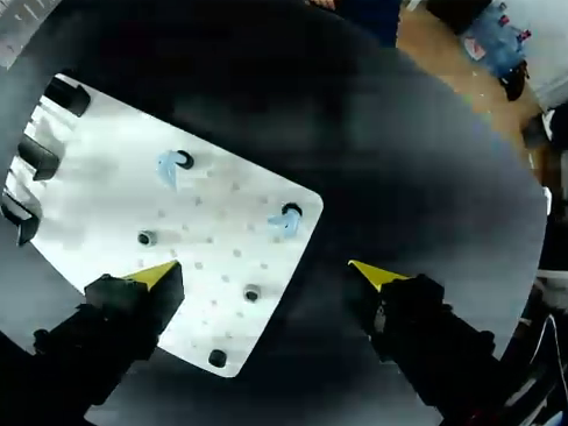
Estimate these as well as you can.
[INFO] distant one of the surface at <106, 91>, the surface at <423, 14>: the surface at <423, 14>
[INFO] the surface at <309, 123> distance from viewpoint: 7.1 in
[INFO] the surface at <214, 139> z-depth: 6.7 in
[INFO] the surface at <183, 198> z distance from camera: 6.3 in
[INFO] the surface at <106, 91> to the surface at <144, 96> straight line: 1.8 in
